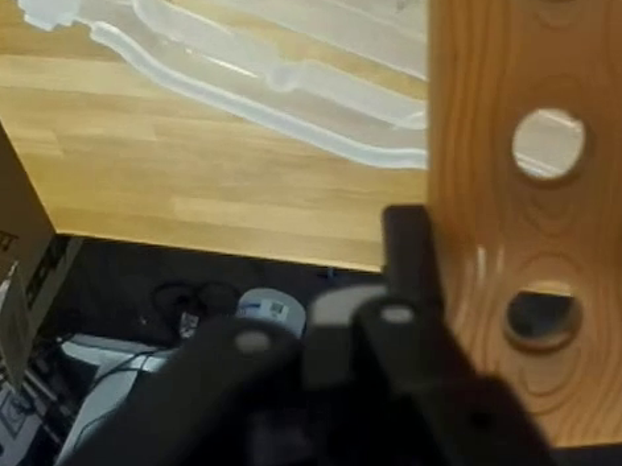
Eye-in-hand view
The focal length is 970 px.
Input: Which one is closer up, the spot at (202, 423) or the flat brown wooden bar at (559, 58)?
a. the flat brown wooden bar at (559, 58) b. the spot at (202, 423)
Output: b
Input: Estimate the camera's range to the spot at (260, 434).
a. 23.2 centimetres b. 46.6 centimetres c. 11.5 centimetres d. 93.8 centimetres
Output: c
Input: Determine whether the spot at (301, 182) is positioned farther from the camera than the spot at (489, 267).
a. Yes b. No
Output: a
Input: What depth does the camera see the spot at (101, 404) at?
a. 257.8 centimetres b. 174.8 centimetres
Output: a
Input: Taking depth into account, what's the distance between the spot at (202, 423) and the flat brown wooden bar at (559, 58)?
a. 5.2 centimetres b. 8.2 centimetres
Output: b
Input: How long would a straight line from the spot at (573, 37) to the spot at (489, 267) be?
a. 4.1 centimetres b. 7.0 centimetres
Output: a
Input: Find out if the spot at (573, 37) is farther than 6 centimetres from the camera
a. Yes b. No
Output: a
Input: Is the spot at (468, 169) at less than 8 centimetres from the camera?
a. Yes b. No
Output: b
